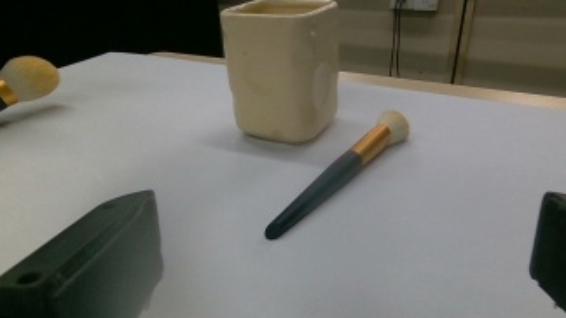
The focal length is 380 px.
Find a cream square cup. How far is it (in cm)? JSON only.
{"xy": [280, 67], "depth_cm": 29.6}
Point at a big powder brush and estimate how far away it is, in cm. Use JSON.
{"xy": [16, 82], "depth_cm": 40.4}
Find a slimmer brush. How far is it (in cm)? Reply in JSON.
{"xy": [338, 177], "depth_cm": 27.2}
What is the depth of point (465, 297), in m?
0.19
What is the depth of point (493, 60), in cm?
139.7
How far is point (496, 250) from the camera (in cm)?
21.8
